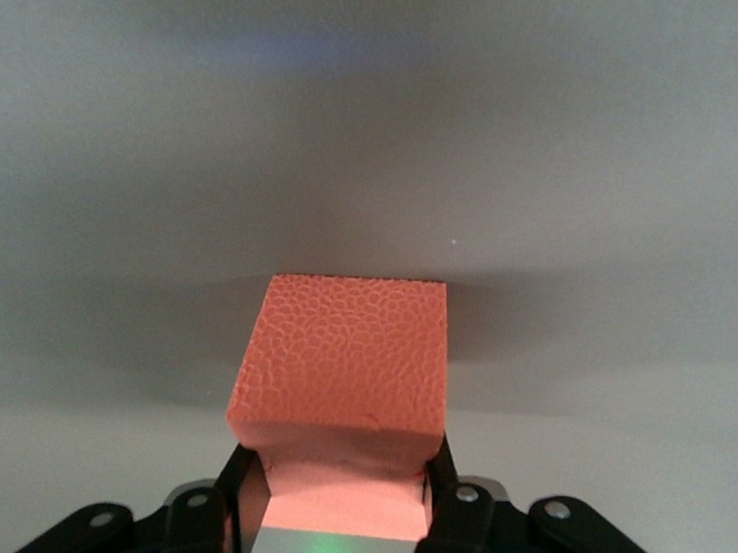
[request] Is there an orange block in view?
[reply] Yes
